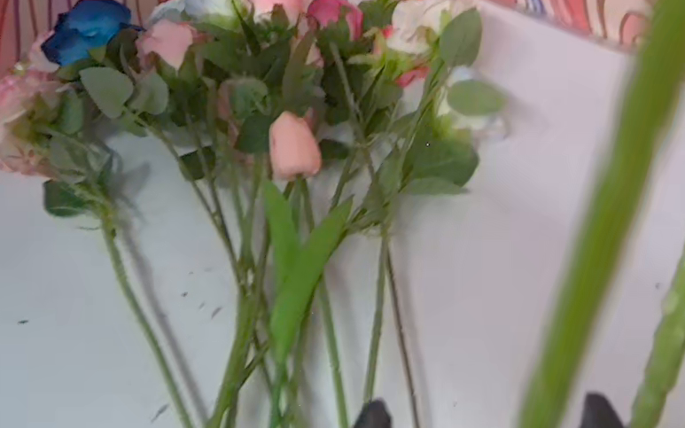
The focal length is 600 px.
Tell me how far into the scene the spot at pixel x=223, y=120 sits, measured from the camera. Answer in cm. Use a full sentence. The z-distance from the camera to the spot at pixel x=223, y=120 is 51.7 centimeters.
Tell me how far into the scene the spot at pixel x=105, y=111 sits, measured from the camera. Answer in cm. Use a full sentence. The z-distance from the camera to the spot at pixel x=105, y=111 is 52.0 centimeters.
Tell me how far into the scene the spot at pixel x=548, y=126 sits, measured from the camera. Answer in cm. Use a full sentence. The z-distance from the camera to the spot at pixel x=548, y=126 is 50.4 centimeters.
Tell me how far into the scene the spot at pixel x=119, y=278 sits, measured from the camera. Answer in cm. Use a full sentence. The z-distance from the camera to the spot at pixel x=119, y=278 is 48.7 centimeters.
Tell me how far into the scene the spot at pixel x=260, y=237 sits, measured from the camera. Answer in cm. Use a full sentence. The z-distance from the camera to the spot at pixel x=260, y=237 is 49.1 centimeters.
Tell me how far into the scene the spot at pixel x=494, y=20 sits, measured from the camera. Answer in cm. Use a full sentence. The z-distance from the camera to the spot at pixel x=494, y=20 is 61.0 centimeters.
